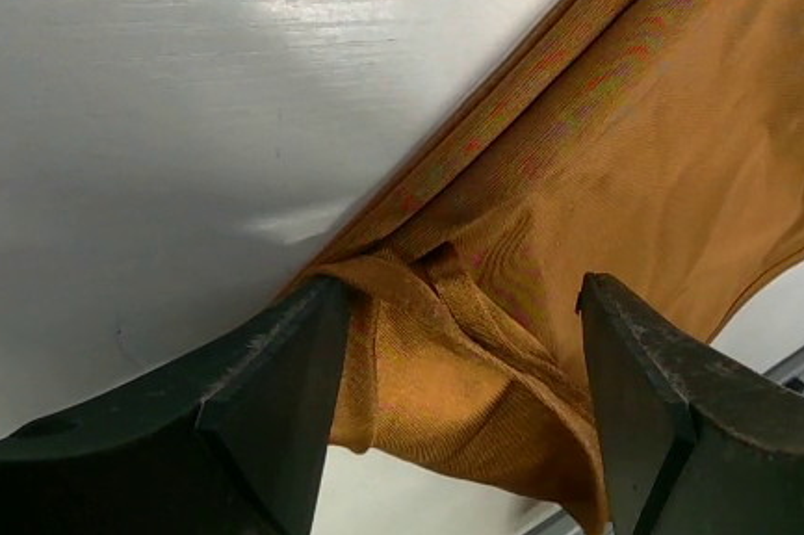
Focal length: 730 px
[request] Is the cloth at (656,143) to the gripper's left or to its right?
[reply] Looks like right.
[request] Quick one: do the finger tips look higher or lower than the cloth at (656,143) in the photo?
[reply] In the photo, the finger tips appear lower than the cloth at (656,143).
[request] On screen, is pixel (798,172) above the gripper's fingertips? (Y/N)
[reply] Y.
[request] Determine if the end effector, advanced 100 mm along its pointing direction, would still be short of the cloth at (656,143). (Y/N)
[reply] N
